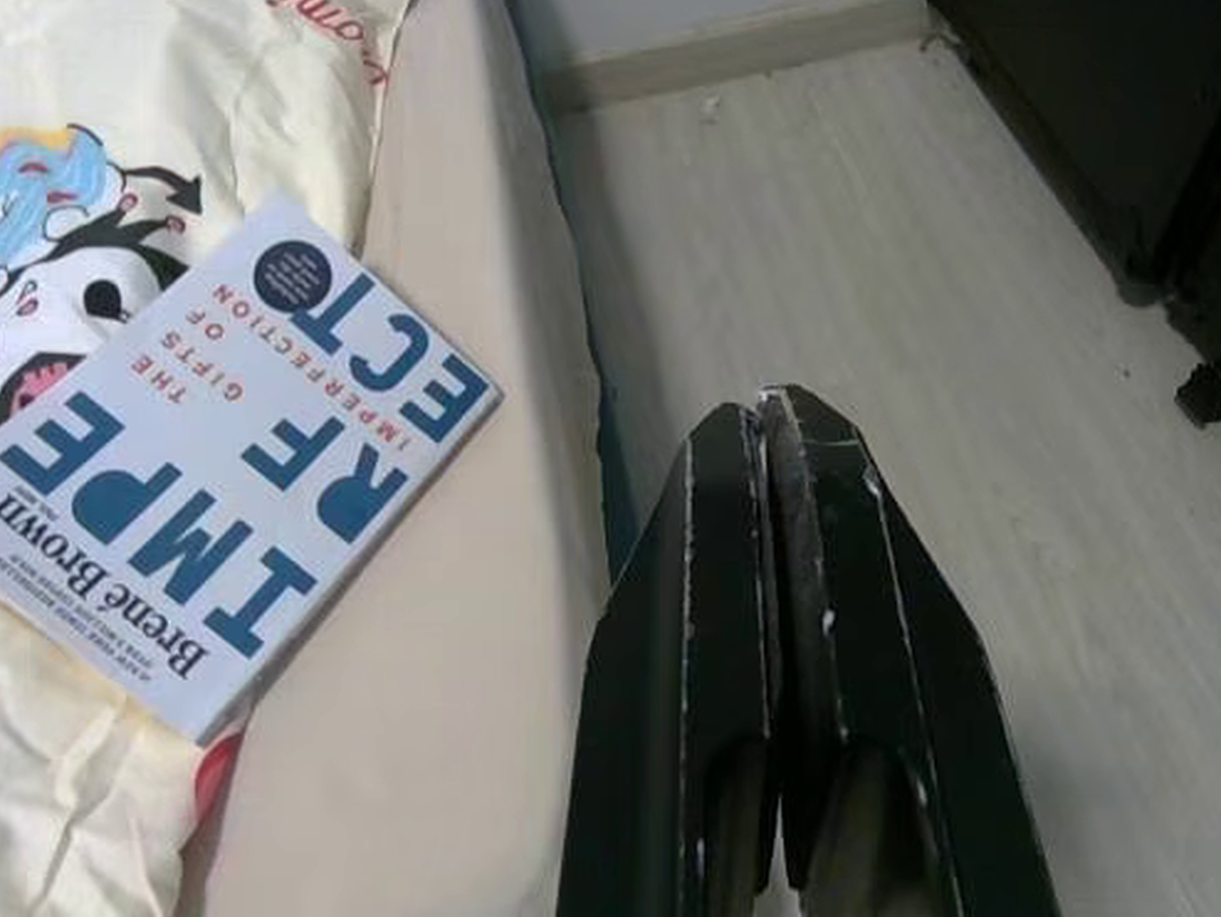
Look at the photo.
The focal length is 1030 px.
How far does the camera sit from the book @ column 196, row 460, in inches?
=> 17.6 inches.
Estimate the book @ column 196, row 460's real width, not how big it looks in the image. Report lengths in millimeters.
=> 202 millimeters.
